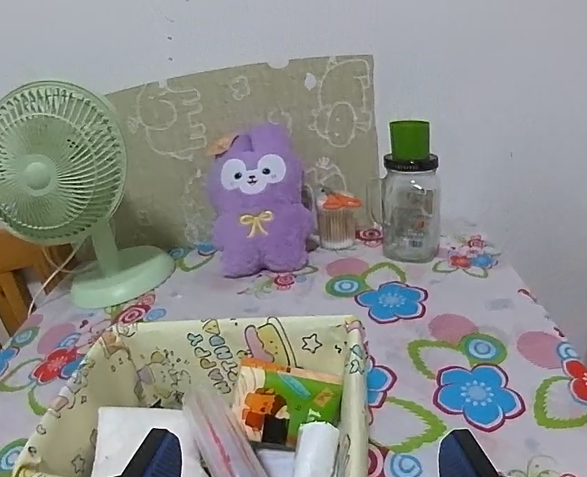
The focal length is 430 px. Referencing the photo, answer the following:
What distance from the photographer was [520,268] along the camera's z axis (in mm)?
737

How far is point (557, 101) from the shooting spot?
2.036ft

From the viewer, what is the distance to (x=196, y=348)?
31.3 cm

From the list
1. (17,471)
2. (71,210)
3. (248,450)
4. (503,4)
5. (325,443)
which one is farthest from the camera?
(503,4)

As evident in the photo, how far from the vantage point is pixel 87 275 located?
0.640m

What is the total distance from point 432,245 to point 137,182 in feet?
1.608

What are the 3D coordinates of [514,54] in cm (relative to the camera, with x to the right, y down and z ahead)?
(35.2, -32.1, 60.0)

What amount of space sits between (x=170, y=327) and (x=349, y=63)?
49.8 cm

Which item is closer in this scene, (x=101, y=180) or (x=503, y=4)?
(x=101, y=180)

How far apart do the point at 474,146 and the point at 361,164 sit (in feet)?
0.636

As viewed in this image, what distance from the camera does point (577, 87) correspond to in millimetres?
604

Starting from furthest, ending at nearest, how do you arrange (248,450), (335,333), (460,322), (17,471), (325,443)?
(460,322) > (335,333) > (325,443) > (248,450) > (17,471)

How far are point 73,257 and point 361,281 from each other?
0.541 metres

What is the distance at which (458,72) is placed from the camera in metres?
0.622

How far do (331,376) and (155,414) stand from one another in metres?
0.131

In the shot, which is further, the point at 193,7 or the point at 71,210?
the point at 193,7

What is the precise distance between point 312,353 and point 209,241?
0.476 m

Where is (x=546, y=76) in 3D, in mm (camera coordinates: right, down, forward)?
(417, -297, 606)

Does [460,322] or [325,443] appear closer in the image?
[325,443]

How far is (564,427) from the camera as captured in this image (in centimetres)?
27.8

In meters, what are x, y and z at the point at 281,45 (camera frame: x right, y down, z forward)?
(-0.021, -0.302, 0.624)

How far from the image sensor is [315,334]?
29.9cm

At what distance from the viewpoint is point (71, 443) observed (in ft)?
0.776
